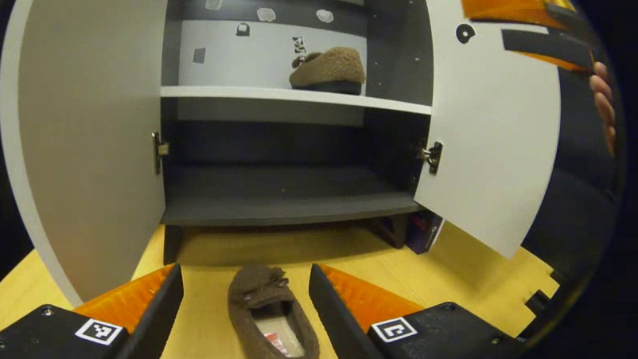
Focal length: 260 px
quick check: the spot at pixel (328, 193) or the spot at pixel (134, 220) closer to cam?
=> spot at pixel (134, 220)
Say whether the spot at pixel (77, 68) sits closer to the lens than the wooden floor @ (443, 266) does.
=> yes
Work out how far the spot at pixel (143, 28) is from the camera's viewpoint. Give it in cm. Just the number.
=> 16.1
